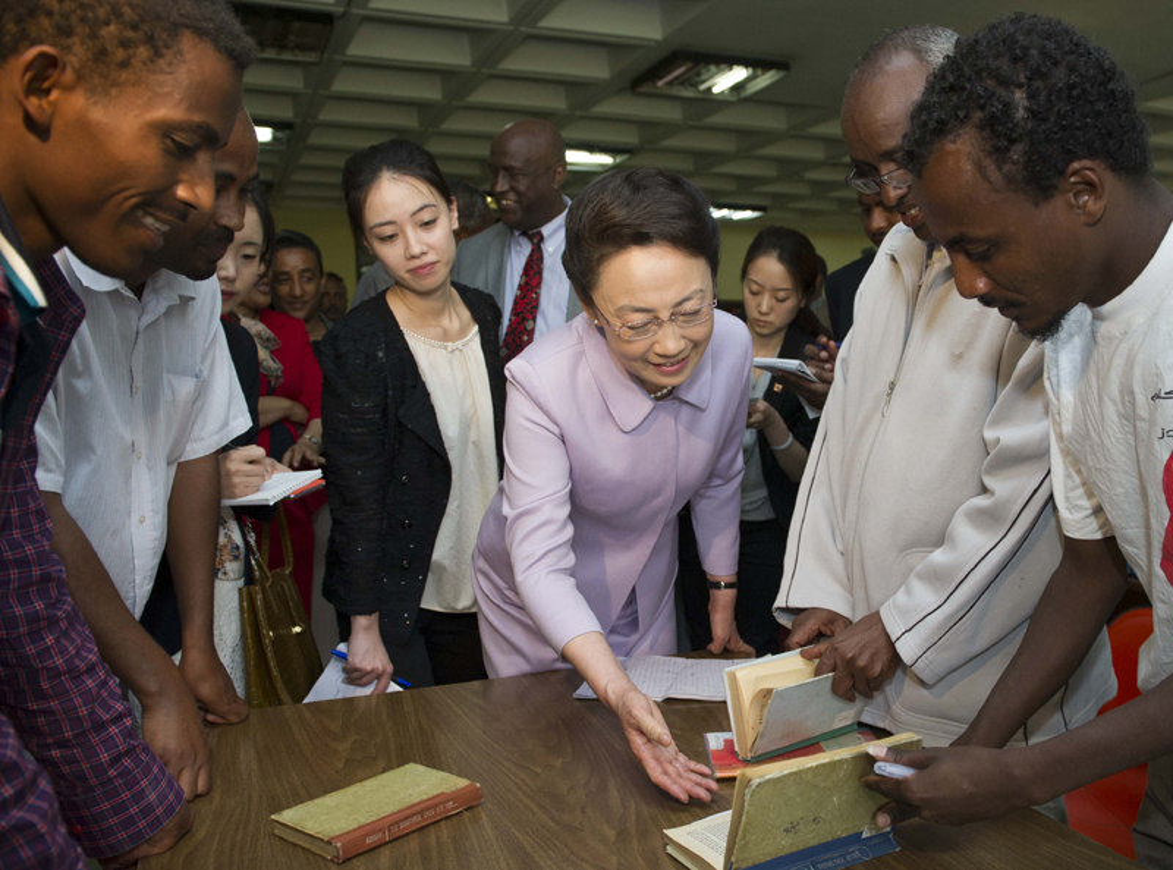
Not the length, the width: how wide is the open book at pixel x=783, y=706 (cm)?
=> 15.0cm.
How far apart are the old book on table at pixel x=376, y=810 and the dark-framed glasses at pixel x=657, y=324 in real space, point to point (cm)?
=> 68.7cm.
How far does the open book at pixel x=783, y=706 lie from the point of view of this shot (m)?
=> 1.501m.
